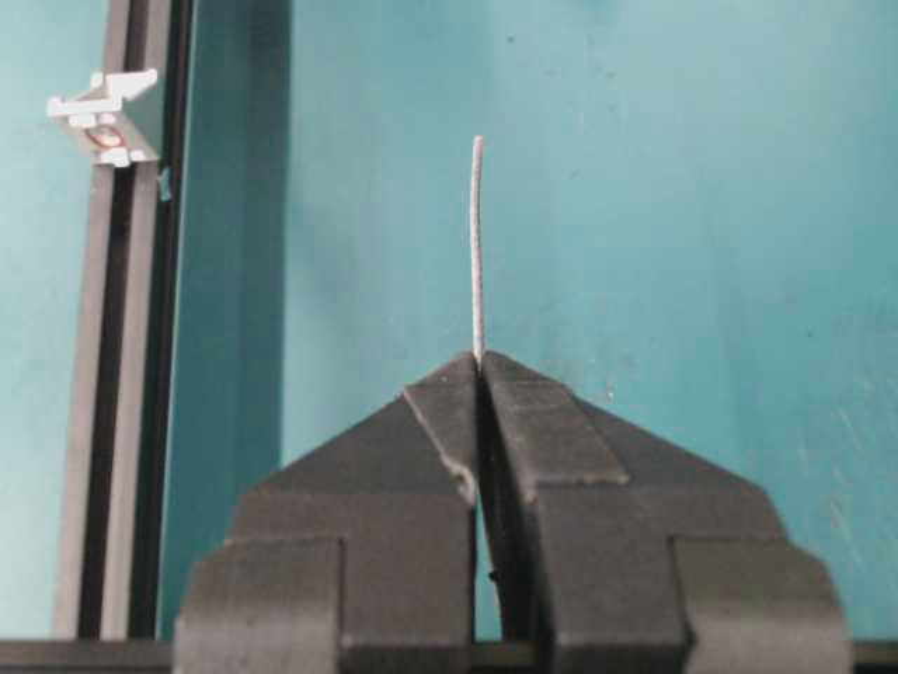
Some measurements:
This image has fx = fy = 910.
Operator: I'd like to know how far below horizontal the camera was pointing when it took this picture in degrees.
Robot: 72
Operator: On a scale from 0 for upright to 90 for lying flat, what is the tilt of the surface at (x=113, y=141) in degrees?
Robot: 1
